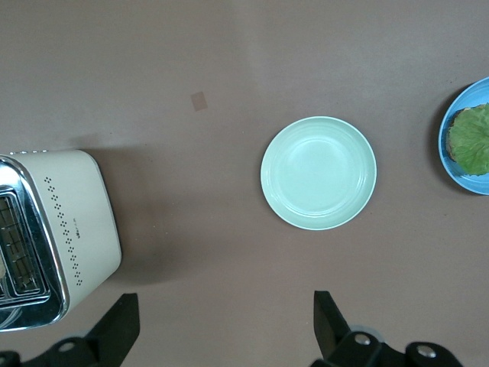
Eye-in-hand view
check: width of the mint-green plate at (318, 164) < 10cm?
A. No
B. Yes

A.

